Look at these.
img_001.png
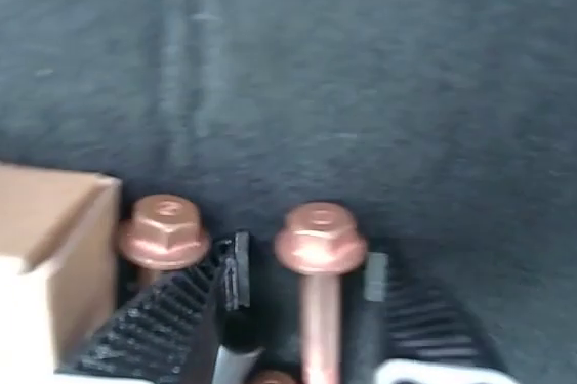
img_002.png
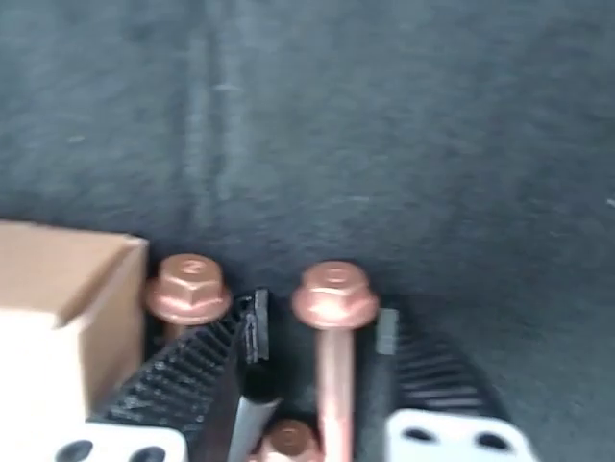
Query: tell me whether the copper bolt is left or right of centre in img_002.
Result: Left.
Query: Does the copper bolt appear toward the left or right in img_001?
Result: Left.
